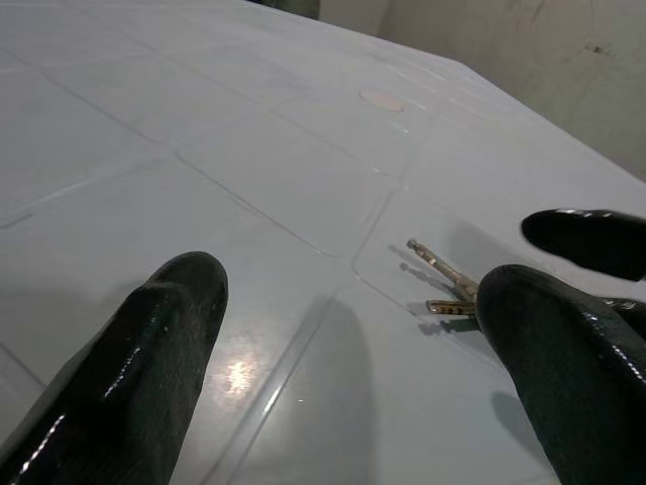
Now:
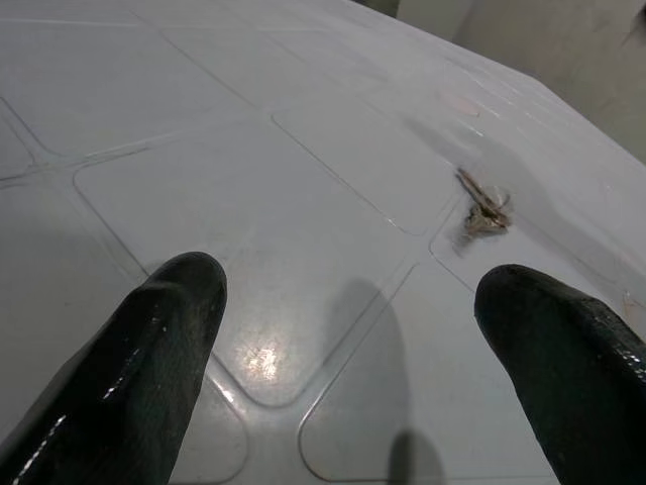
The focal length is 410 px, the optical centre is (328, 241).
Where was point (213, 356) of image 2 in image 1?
hidden
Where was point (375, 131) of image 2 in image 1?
[293, 148]
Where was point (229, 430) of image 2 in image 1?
out of view
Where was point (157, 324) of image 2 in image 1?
on the gripper
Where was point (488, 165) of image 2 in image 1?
[413, 163]
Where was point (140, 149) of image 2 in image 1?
[18, 218]
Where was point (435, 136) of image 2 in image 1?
[357, 142]
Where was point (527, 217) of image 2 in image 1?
[455, 213]
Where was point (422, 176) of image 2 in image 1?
[344, 189]
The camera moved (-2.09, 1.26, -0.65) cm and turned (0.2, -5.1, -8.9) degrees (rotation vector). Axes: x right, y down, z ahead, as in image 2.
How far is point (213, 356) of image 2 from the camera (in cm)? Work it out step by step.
In image 1: hidden, so can't triangulate
Depth by eye ≈ 10.5 cm
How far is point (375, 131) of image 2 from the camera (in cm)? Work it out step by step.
In image 1: (293, 148)
Lens distortion: small
Without the rotation = (293, 148) rotated by (-0.2, 5.1, 8.9) degrees = (344, 148)
Parallax in x = 344 - 375 = -31 px
Pixels from centre = 344 - 328 = 16 px
Depth = (focal length * move right - pixels from centre * move ahead) / parallax = (410 * (-2.09) - 16 * (-0.65)) / (-31) = (-856.9 - (-10.4)) / (-31) = -846.5 / (-31) = 27.3 cm
